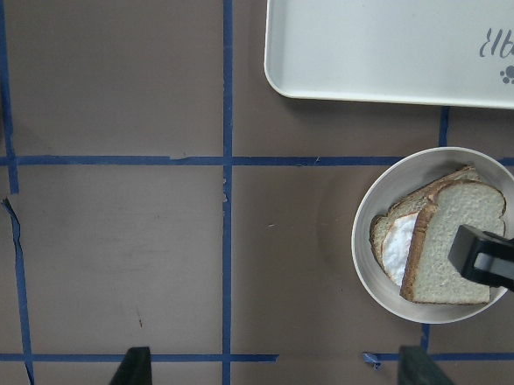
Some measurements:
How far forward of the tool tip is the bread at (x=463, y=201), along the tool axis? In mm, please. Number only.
273
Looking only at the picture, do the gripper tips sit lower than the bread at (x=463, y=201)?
yes
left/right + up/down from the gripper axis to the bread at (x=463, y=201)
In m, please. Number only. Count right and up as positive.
[0.220, 0.038]
